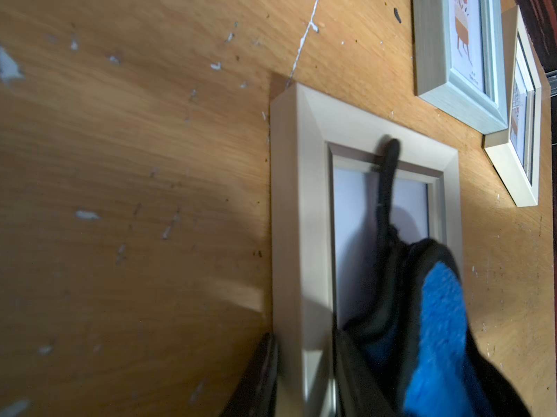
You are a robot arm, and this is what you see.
If I'm looking through this camera, how far away is pixel (x=464, y=69) in m? Format: JSON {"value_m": 0.192}
what depth is pixel (x=354, y=387) at
(in m) Format: JSON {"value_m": 0.062}
Please verify whether the lens is less than 0.05 meters from pixel (x=211, y=141). Format: JSON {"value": false}
